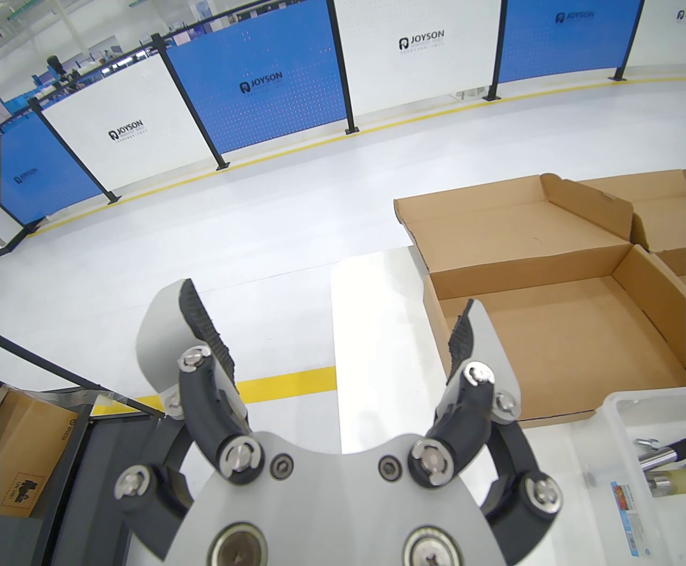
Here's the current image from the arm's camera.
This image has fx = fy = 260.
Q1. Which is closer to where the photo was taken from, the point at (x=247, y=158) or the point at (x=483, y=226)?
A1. The point at (x=483, y=226).

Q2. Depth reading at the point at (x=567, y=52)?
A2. ~2.15 metres.

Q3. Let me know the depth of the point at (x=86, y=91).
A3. ~2.04 metres.

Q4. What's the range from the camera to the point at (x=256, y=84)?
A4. ~2.35 metres.

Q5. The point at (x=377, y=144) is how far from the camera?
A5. ~2.33 metres.

